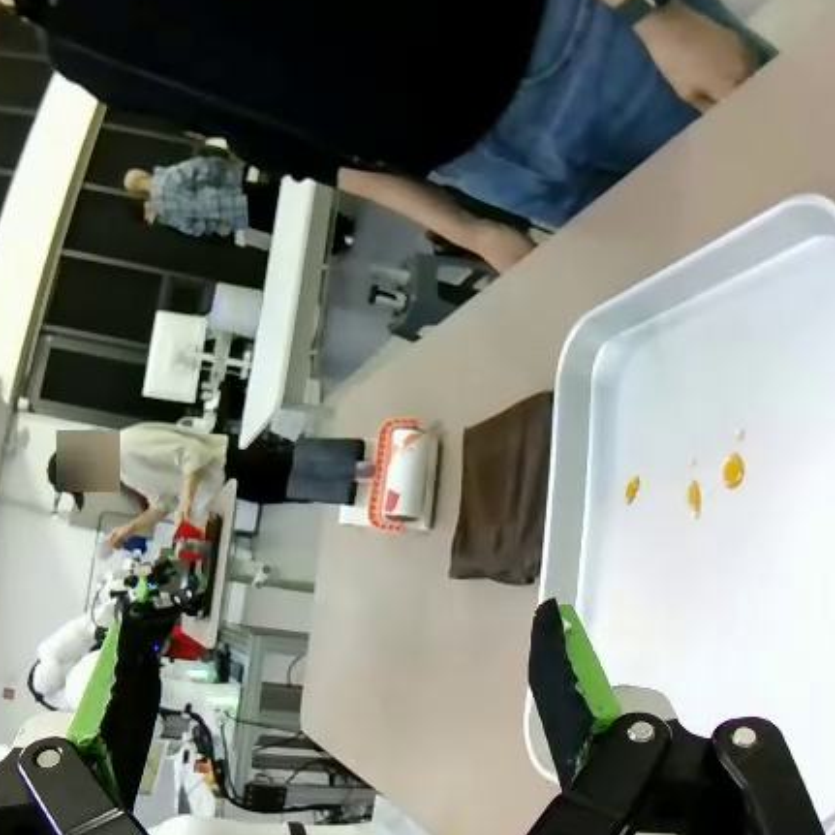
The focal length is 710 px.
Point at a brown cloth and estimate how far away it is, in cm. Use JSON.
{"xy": [496, 543], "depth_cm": 63.0}
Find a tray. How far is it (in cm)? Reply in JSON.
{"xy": [721, 374], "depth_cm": 40.6}
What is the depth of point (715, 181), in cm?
43.0
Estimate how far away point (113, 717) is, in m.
0.113
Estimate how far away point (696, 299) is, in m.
0.438
